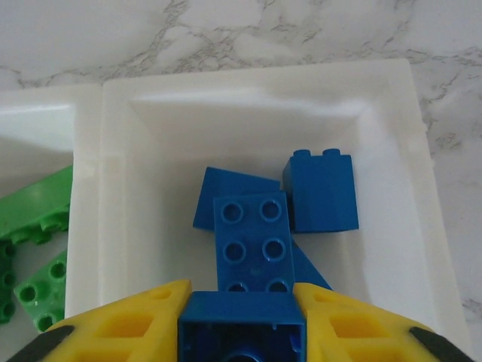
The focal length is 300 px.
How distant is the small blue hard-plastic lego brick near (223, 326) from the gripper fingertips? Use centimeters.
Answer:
The gap is 2.0cm.
